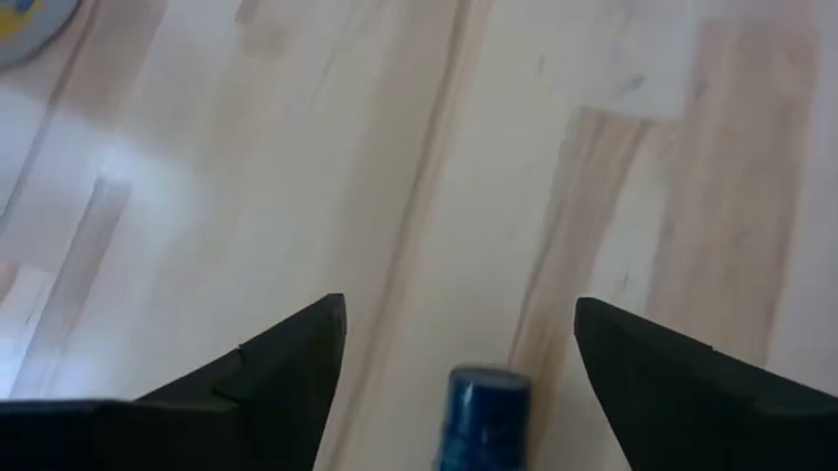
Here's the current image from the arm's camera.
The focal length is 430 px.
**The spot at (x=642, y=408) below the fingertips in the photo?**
Yes.

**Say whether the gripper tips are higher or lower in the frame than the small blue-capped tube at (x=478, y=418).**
Higher.

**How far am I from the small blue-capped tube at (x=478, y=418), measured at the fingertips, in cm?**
~5.2 centimetres.

